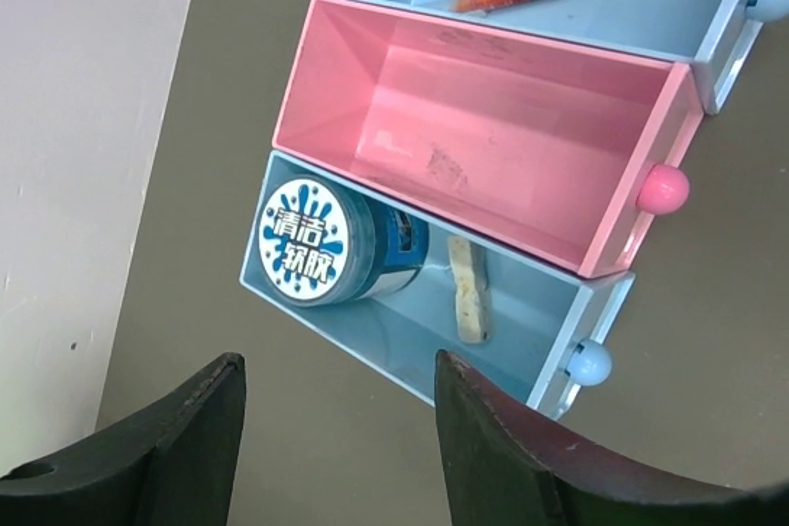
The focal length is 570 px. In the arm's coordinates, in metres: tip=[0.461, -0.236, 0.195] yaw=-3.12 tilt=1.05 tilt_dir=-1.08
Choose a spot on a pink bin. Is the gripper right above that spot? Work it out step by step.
Pink bin: at (487, 135)
Where the gripper would land: (551, 334)
Gap right in the image ≈ -0.029 m
Gap up in the image ≈ 0.103 m
Image right, in the arm's axes = (cos(yaw), sin(yaw)) = (cos(-3.12), sin(-3.12)) = (-1.000, -0.022)
Image up, in the arm's axes = (-sin(yaw), cos(yaw)) = (0.022, -1.000)
Move = gap right × image right + gap up × image up = -0.029 × (-1.000, -0.022) + 0.103 × (0.022, -1.000) = (0.031, -0.102) m
Target = tip + move = (0.461, -0.236) + (0.031, -0.102) = (0.492, -0.338) m
Length of the move = √(0.031² + (-0.102)²) = 0.107 m
Lined up (within 0.02 m)? 0.107 ≥ 0.02, so no
